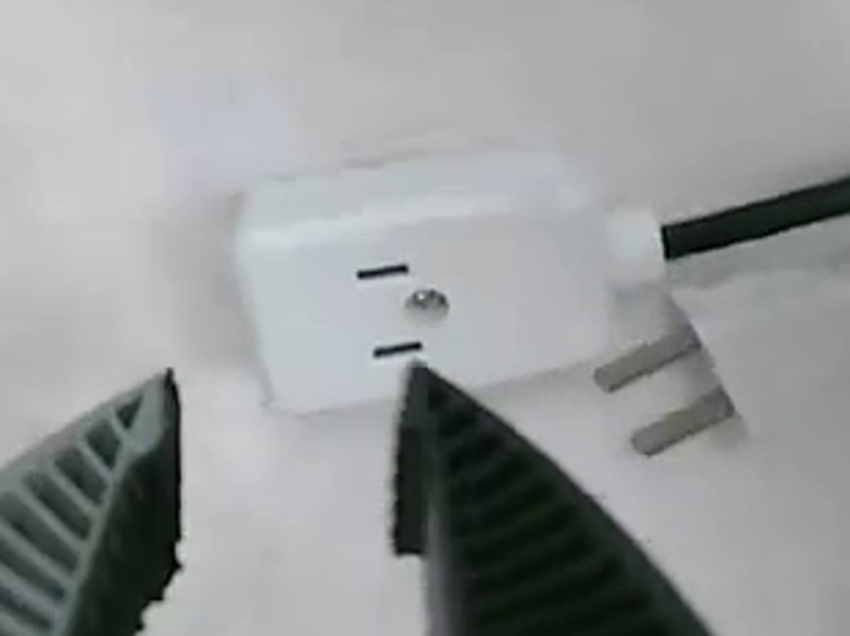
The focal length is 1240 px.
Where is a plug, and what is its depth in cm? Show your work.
Position in the image: (481, 267)
Endpoints: (244, 302), (659, 241)
Apparent size = √((659 − 244)² + (302 − 241)²) = 419 px
Physical size ≈ 6.0 cm
Depth = focal length × physical size ÷ apparent size = 1240 × 6.0 ÷ 419 = 17.8 cm
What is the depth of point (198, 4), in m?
0.173
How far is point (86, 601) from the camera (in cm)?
9.7
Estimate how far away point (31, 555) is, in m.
0.101
